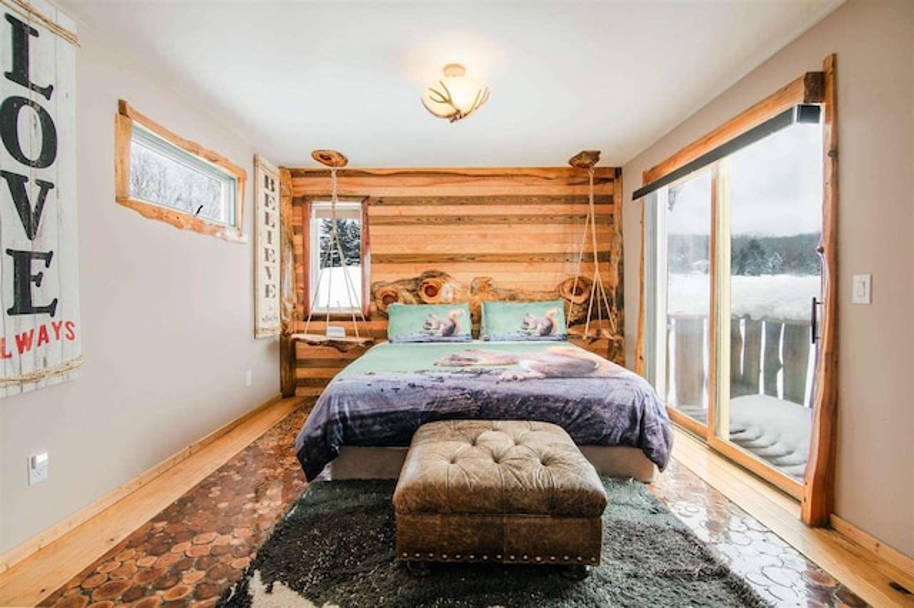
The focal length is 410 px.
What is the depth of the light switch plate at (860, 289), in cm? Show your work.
Edges: (862, 273), (861, 304)
True size ≈ 12.7 cm
Size in the image = √((862 - 861)² + (304 - 273)²) = 31 px
Depth = focal length × true size / size in the image = 410 × 12.7 / 31 = 168.0 cm
